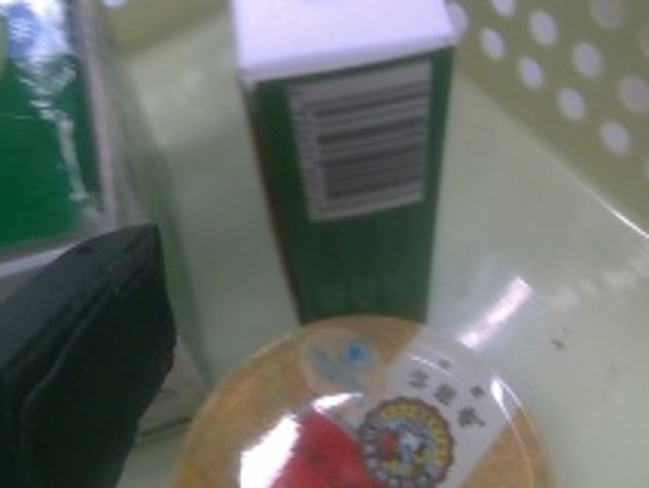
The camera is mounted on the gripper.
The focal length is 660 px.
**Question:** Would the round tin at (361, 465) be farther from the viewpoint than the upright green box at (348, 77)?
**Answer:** yep

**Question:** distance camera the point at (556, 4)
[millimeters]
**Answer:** 158 millimeters

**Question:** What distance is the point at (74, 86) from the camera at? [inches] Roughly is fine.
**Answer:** 4 inches

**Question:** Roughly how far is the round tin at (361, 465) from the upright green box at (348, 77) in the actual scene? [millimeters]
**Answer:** 74 millimeters

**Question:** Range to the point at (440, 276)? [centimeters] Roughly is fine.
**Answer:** 17 centimeters

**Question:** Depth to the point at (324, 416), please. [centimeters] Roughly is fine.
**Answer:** 13 centimeters

